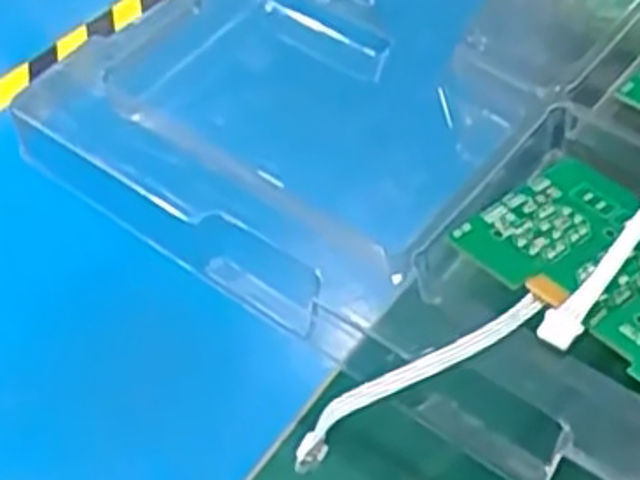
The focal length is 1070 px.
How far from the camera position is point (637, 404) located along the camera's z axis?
32.9cm

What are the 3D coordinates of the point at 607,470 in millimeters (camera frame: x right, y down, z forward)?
(86, 69, 312)

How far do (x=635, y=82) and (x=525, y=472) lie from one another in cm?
16.2

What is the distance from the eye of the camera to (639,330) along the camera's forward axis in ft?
1.130

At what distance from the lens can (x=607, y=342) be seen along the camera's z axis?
1.110ft

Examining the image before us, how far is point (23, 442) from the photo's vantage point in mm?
1410

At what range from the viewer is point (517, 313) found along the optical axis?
348mm

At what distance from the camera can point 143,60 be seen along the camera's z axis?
0.453 metres

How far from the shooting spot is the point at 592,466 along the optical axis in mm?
312

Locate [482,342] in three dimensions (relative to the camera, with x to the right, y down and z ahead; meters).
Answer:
(0.053, 0.034, 0.345)

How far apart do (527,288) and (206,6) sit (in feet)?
0.671

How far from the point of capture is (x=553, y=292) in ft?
1.153

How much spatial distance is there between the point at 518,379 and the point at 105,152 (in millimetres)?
192

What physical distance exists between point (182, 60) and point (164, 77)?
0.039ft

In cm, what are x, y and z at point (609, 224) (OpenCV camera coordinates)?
(10.7, -0.6, 38.7)

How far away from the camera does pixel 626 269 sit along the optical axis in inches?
14.31
